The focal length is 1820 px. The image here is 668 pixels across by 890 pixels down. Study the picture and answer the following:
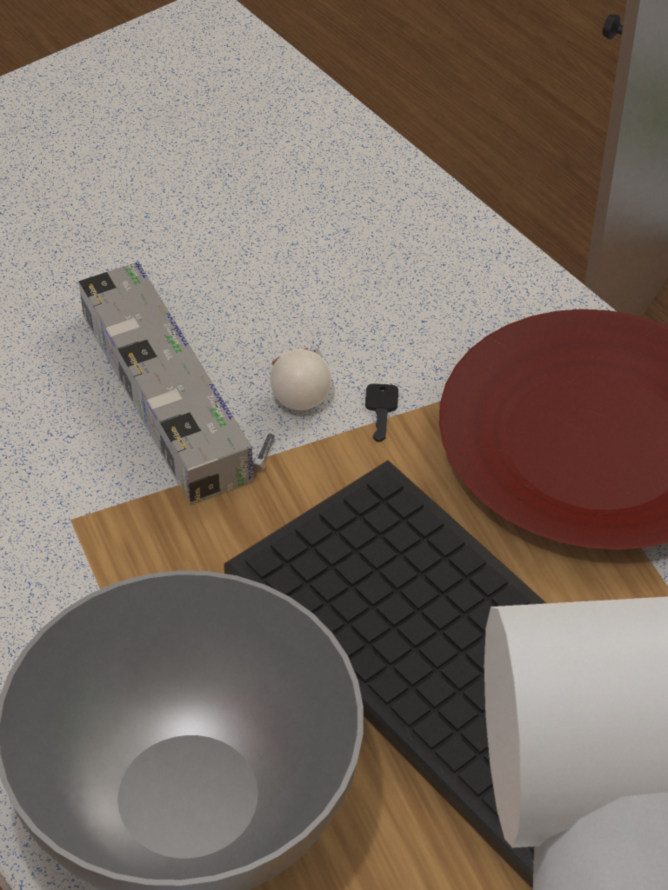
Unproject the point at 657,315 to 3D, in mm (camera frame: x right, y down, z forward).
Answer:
(441, -176, 2482)

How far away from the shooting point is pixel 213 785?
100.2 centimetres

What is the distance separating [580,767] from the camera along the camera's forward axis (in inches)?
23.26

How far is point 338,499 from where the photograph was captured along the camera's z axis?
112.3 centimetres

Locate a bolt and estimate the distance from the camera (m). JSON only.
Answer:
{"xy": [263, 454], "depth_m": 1.158}

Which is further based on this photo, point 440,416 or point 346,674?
point 440,416

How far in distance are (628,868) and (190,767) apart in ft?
1.493

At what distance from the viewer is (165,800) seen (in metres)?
0.996

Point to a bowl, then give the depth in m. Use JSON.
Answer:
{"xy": [180, 733], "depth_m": 1.023}

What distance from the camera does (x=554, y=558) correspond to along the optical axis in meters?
1.112

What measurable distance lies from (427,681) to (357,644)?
47mm

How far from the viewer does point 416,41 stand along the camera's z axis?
2.885 metres

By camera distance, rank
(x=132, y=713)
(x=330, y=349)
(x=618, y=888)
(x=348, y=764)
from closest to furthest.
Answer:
(x=618, y=888) → (x=348, y=764) → (x=132, y=713) → (x=330, y=349)

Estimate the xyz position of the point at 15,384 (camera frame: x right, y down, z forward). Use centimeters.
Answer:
(-21.1, -4.0, 120.5)

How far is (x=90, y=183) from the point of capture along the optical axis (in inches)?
52.69

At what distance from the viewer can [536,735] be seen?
0.588 m

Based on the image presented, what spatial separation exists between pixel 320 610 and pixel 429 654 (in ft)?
0.228

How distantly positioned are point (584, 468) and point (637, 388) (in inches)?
3.19

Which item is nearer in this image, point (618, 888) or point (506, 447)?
point (618, 888)
